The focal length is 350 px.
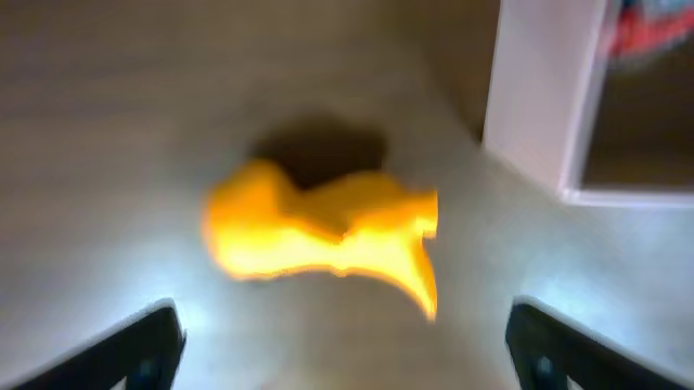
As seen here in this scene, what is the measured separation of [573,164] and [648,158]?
0.14 meters

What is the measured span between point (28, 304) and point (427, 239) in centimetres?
33.2

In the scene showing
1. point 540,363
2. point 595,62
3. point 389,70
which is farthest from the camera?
point 389,70

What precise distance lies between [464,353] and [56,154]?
0.34 m

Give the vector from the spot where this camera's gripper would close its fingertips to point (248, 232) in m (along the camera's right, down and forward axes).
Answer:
(-0.054, -0.014, 0.098)

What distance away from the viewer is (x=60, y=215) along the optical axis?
263 mm

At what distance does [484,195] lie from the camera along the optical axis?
0.24m

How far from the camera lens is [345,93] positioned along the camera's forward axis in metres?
0.22

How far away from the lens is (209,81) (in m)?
0.23

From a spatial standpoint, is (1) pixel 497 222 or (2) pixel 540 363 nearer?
(2) pixel 540 363

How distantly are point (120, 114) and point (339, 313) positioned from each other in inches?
8.39

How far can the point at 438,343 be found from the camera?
284mm

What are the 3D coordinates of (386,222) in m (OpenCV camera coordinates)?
(0.021, 0.014, 0.191)

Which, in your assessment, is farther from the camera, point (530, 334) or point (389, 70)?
point (389, 70)

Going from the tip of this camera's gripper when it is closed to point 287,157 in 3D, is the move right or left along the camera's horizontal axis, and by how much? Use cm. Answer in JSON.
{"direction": "left", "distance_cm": 4.0}

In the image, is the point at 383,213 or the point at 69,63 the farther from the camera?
the point at 69,63

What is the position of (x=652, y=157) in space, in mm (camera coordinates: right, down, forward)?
(195, -25, 223)

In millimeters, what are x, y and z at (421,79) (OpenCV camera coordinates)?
(45, -73, 218)

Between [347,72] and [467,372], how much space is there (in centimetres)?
25.7

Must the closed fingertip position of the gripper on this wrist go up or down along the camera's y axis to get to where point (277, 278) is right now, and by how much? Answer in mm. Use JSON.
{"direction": "down", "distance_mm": 30}

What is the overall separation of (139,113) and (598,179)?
267 mm

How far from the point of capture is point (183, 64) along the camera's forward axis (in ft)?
0.73

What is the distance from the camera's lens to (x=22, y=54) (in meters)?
0.23

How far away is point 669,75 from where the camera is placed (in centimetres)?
20.9

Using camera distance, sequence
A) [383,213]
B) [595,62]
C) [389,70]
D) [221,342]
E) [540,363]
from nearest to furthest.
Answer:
[540,363] < [595,62] < [383,213] < [389,70] < [221,342]

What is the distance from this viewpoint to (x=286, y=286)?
27.3 cm

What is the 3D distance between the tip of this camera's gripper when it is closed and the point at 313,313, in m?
0.20
